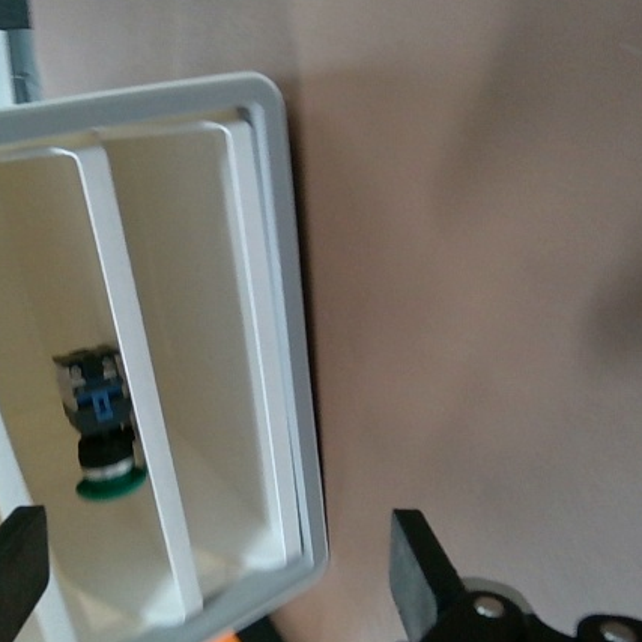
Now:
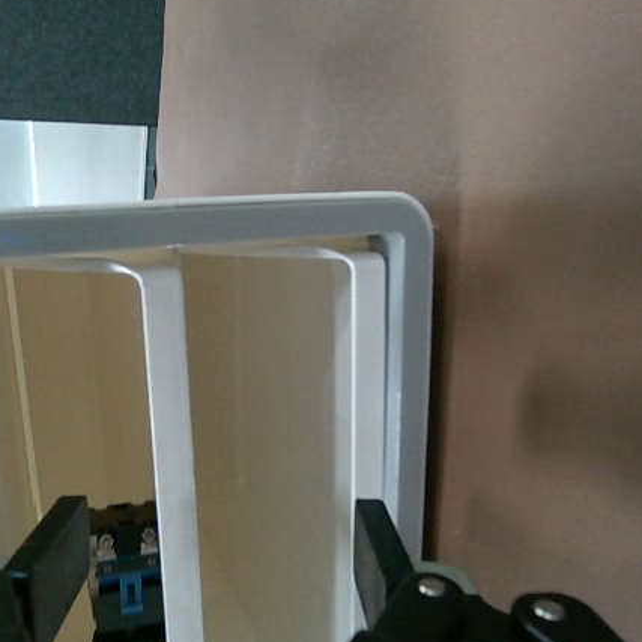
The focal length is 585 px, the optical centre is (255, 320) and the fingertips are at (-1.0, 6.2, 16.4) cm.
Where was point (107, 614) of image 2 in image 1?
[86, 423]
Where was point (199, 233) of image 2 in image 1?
[116, 118]
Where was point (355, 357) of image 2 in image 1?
[240, 207]
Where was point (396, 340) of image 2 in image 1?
[267, 191]
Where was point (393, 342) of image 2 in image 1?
[265, 192]
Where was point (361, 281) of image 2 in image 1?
[236, 145]
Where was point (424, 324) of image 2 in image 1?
[286, 173]
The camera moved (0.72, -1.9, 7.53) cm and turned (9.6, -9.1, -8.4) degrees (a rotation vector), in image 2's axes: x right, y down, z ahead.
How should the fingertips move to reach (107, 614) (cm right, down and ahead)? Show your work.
In image 1: (86, 423)
Lens distortion: small
Without the rotation = (86, 423) rotated by (-9.6, 9.1, 8.4) degrees = (158, 503)
Disparity in y = 503 - 614 = -111 px
Pixels from centre = 503 - 320 = 183 px
Depth = (focal length · move down - pixels from centre · move ahead) / disparity = (585 · (-1.9) - 183 · 7.53) / (-111) = (-1111.5 - 1377.99) / (-111) = -2489.49 / (-111) = 22.4 cm
Right of the camera = (x - centre x) · depth / focal length = (107 - 255) · 22.4 / 585 = -5.7 cm
Down from the camera = (y - centre y) · depth / focal length = (614 - 320) · 22.4 / 585 = 11.3 cm
Offset = (right, down, depth) - fingertips = (-5.7, 11.3, 22.4) - (-1.0, 6.2, 16.4) = (-4.7, 5.1, 6.0) cm
Between the fingers? no
